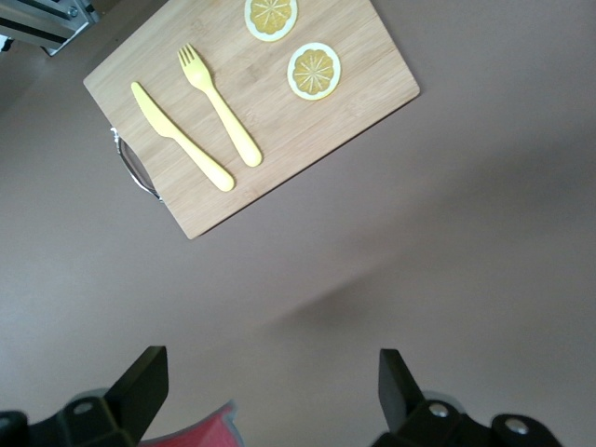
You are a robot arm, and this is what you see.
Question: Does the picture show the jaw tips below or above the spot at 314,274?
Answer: below

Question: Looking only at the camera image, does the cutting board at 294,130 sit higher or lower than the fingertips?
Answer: higher

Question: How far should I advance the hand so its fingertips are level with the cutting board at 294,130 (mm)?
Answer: about 268mm

